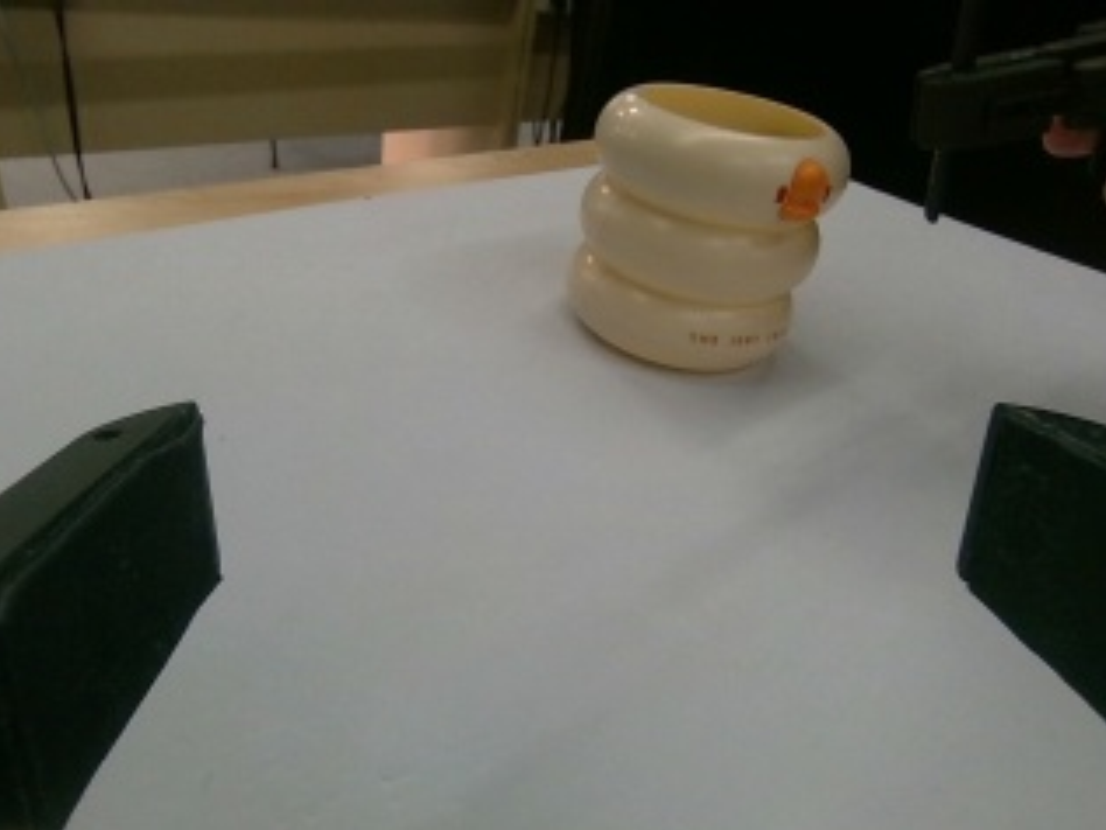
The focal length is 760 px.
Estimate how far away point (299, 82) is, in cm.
161.1
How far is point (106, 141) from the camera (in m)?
1.427
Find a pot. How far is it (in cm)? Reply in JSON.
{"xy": [701, 229], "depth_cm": 29.2}
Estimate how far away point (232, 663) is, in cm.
18.4
